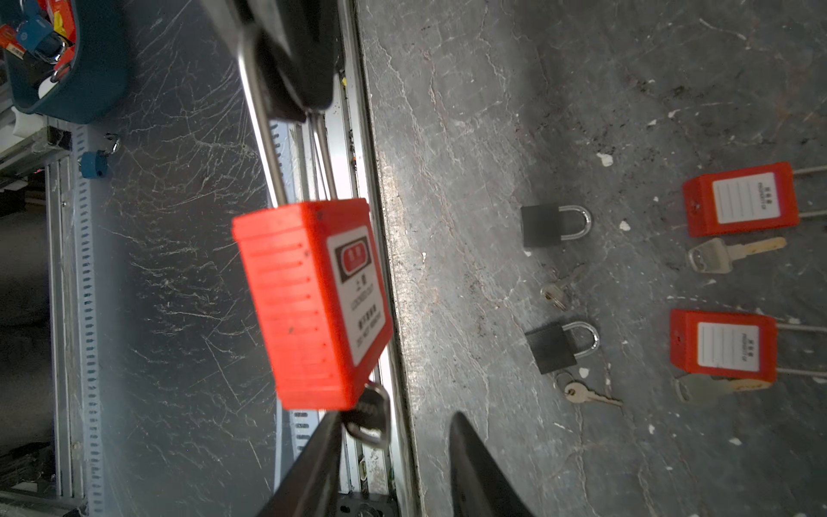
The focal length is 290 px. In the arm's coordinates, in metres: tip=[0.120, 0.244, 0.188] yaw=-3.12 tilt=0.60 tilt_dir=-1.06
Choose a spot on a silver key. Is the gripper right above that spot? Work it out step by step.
Silver key: pixel (369, 416)
Where the gripper would land: (392, 424)
Error right in the picture ≈ -0.001 m
Error up in the picture ≈ 0.008 m
Picture right, in the arm's axes = (cos(yaw), sin(yaw)) = (cos(-3.12), sin(-3.12)) = (-1.000, -0.022)
Picture up, in the arm's axes = (-sin(yaw), cos(yaw)) = (0.022, -1.000)
Move = error right * picture right + error up * picture up = -0.001 * (-1.000, -0.022) + 0.008 * (0.022, -1.000) = (0.001, -0.008) m
Target = tip + move = (0.120, 0.244) + (0.001, -0.008) = (0.121, 0.236) m
Length of the move = sqrt(0.001^2 + (-0.008)^2) = 0.008 m
Lined up (within 0.02 m)? 0.008 < 0.02, so yes
